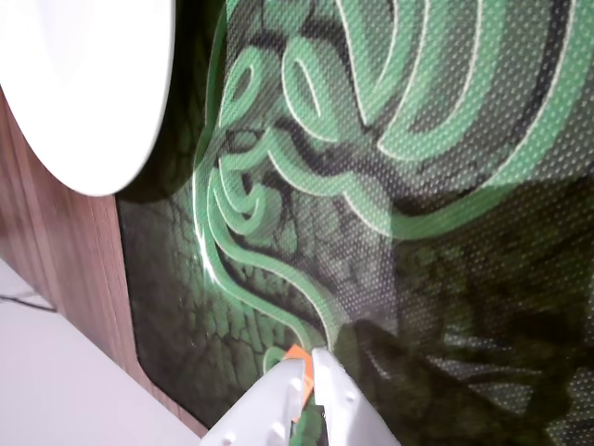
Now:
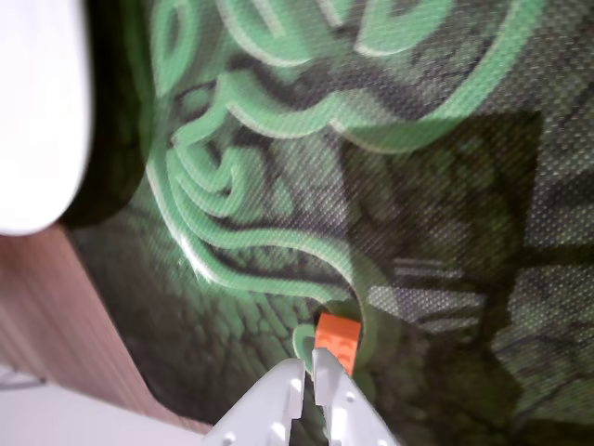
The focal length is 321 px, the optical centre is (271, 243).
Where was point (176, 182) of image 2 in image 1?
[212, 194]
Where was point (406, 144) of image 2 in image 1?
[399, 233]
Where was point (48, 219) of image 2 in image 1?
[103, 190]
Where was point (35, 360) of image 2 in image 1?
[56, 292]
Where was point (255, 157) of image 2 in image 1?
[278, 197]
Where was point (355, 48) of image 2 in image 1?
[375, 145]
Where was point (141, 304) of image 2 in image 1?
[154, 279]
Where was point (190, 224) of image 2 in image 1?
[213, 230]
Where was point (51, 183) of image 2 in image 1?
[114, 163]
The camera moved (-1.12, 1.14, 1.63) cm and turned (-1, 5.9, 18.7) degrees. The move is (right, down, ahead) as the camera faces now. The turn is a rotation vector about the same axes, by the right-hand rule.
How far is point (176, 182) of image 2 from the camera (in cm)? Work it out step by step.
In image 1: (212, 194)
Lens distortion: small
Corrected for the turn = (212, 194) rotated by (1, -5.9, -18.7) degrees = (163, 215)
Parallax in y = 215 - 182 = 33 px
Pixels from centre = 215 - 243 = -28 px
Depth = (focal length * move down - pixels from centre * move ahead) / parallax = (321 * 1.14 - (-28) * 1.63) / 33 = (365.94 - (-45.64)) / 33 = 411.58 / 33 = 12.5 cm
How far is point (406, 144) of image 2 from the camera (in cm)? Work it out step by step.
In image 1: (399, 233)
Lens distortion: small
Corrected for the turn = (399, 233) rotated by (1, -5.9, -18.7) degrees = (352, 194)
Parallax in x = 352 - 406 = -54 px
Pixels from centre = 352 - 271 = 81 px
Depth = (focal length * move right - pixels from centre * move ahead) / parallax = (321 * (-1.12) - 81 * 1.63) / (-54) = (-359.52 - 132.03) / (-54) = -491.55 / (-54) = 9.1 cm
